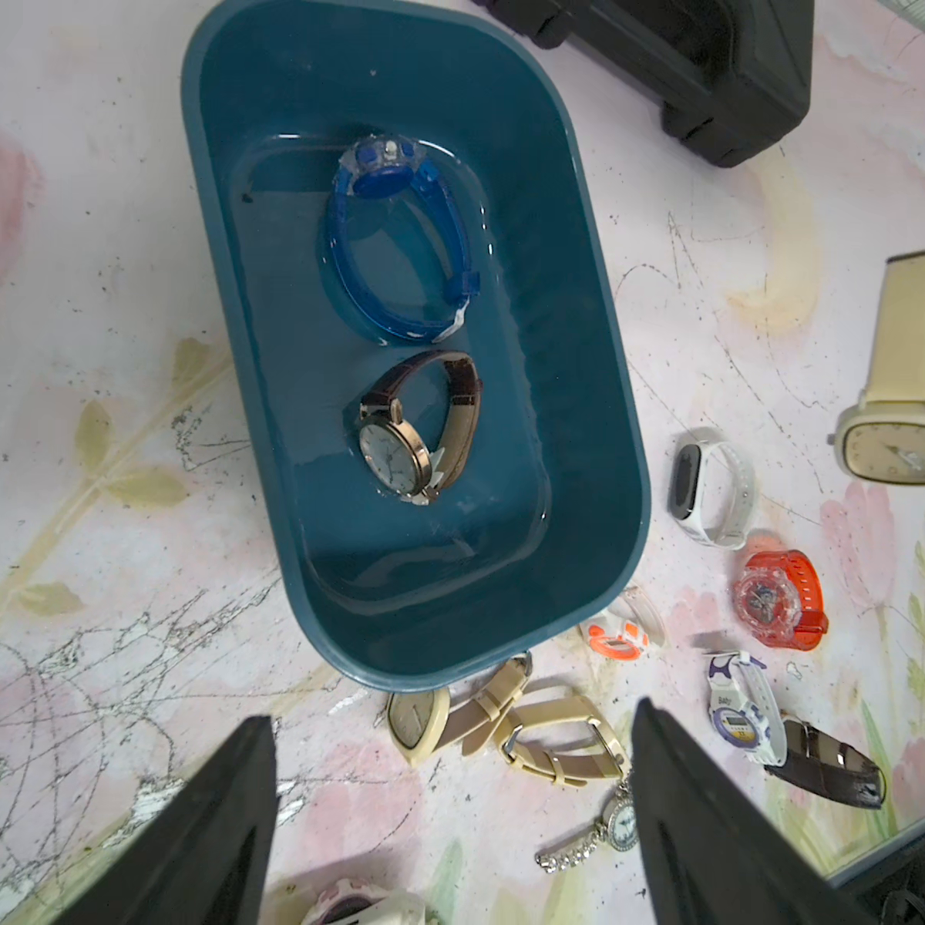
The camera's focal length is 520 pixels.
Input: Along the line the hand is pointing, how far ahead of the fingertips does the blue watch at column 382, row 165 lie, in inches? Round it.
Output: About 8in, forward only.
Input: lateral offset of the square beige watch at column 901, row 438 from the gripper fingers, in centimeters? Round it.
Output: From here, 15cm to the right.
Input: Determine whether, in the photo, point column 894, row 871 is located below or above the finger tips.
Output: Point column 894, row 871 appears below the finger tips in the photo.
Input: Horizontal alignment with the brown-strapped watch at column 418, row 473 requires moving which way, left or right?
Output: Should be left.
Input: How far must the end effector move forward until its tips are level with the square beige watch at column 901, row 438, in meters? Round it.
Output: 0.09m from the fingertips.
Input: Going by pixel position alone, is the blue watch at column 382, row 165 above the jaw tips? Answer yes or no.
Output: Yes.
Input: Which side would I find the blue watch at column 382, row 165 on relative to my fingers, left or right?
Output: That's left.
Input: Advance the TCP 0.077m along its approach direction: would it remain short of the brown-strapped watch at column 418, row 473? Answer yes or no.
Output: Yes
